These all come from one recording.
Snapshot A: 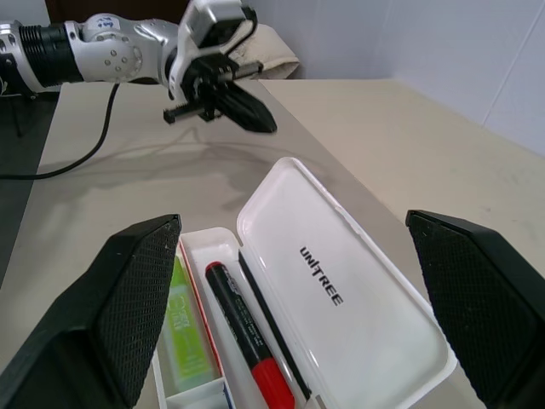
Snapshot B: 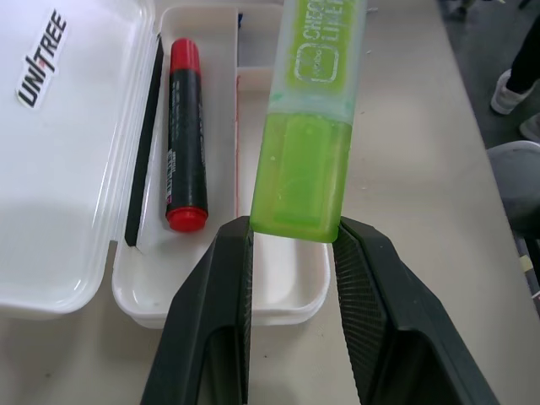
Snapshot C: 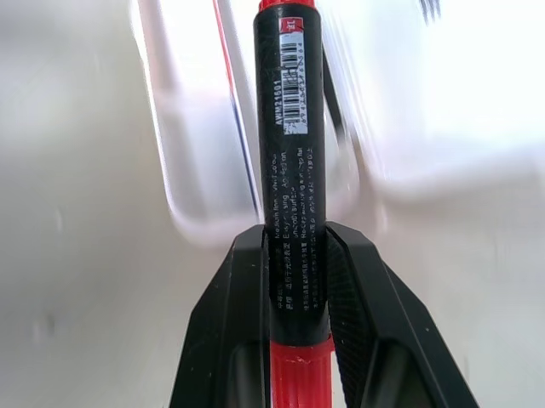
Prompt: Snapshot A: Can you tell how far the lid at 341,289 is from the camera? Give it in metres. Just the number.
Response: 0.210

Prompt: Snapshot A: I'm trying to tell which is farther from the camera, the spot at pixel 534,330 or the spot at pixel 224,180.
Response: spot at pixel 224,180

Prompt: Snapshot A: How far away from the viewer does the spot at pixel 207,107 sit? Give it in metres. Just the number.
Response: 0.344

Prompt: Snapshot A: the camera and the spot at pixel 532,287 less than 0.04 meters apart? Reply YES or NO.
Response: NO

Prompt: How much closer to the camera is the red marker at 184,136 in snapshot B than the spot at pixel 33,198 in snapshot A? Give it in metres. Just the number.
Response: 0.175

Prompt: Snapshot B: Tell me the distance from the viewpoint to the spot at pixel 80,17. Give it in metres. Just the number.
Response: 0.154

